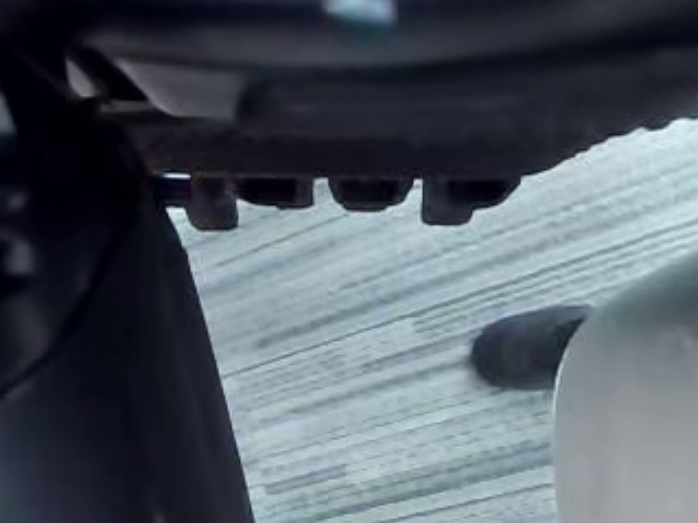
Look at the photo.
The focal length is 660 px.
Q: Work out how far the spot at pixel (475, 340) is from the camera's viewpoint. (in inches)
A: 22.4
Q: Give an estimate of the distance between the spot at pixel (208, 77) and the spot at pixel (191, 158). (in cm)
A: 1.3
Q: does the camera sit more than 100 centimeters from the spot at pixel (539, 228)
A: no
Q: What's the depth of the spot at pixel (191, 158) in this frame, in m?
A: 0.071
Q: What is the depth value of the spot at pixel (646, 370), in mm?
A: 93
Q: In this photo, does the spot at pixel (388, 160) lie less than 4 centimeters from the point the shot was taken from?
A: no
